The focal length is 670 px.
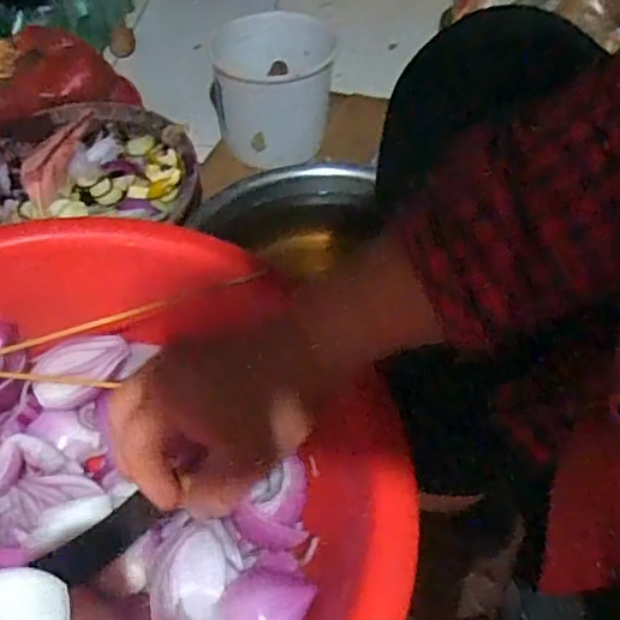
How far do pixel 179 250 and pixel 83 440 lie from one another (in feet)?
0.48

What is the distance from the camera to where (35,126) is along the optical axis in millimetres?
914

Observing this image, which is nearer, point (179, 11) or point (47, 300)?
point (47, 300)

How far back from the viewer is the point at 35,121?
91.0 cm

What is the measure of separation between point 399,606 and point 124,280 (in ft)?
0.88

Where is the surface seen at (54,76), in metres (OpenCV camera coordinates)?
(-0.358, -0.325, 0.908)

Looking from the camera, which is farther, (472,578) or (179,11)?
(179,11)

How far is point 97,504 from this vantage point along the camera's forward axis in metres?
0.39

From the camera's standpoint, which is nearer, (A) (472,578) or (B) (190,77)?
(A) (472,578)

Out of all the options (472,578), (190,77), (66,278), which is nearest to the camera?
(66,278)

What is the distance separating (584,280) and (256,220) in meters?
0.58

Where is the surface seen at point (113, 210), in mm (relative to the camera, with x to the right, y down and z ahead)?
(-245, -122, 807)

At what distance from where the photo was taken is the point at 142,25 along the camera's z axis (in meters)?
1.23

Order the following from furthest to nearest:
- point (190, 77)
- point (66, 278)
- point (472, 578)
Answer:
1. point (190, 77)
2. point (472, 578)
3. point (66, 278)

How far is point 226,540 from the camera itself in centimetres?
38.1

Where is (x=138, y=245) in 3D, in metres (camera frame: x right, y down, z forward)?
(-0.116, -0.043, 0.439)

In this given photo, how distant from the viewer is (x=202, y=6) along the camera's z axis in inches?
51.05

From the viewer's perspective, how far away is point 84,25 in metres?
1.10

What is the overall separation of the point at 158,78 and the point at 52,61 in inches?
12.94

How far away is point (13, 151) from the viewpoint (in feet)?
2.82

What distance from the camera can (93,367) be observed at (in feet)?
1.49

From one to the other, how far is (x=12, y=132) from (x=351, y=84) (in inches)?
22.67

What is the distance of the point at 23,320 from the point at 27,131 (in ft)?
1.93
